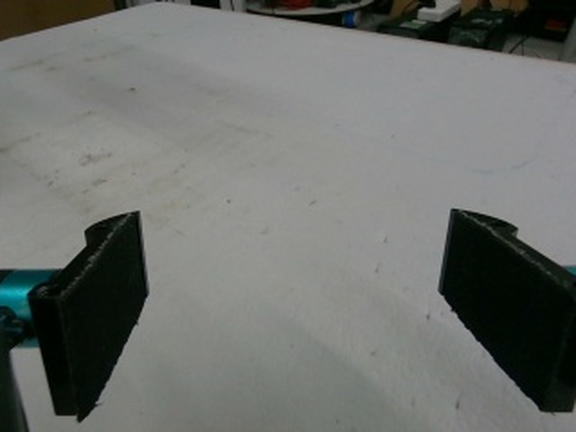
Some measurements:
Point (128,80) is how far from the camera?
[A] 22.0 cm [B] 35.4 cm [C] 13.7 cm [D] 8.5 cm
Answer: [B]
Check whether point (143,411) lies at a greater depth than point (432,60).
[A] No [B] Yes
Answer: [A]
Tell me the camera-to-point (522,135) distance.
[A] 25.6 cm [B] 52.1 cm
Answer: [A]
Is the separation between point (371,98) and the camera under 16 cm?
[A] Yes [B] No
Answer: [B]
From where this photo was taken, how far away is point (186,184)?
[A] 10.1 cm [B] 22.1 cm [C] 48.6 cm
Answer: [B]
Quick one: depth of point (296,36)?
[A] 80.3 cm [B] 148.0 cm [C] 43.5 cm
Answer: [C]
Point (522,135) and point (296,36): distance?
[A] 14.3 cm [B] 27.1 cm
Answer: [B]
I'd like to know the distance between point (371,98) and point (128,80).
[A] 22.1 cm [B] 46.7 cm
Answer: [A]
